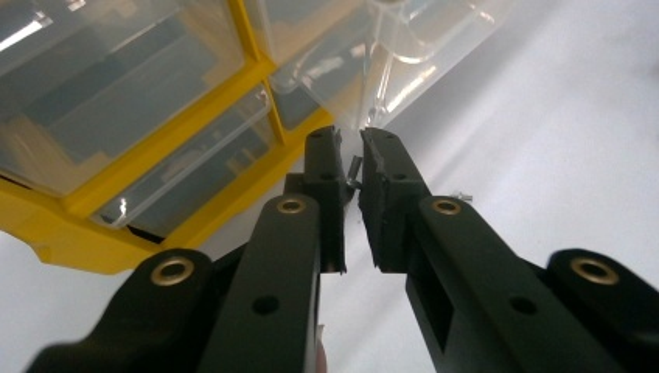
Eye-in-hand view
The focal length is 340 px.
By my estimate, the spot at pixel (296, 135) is 10.8 inches from the camera.
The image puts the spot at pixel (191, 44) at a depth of 5.9 inches.
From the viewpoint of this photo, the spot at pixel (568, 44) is 13.2 inches away.
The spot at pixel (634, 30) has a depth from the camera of 13.4 inches.
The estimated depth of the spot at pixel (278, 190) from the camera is 11.2 inches.
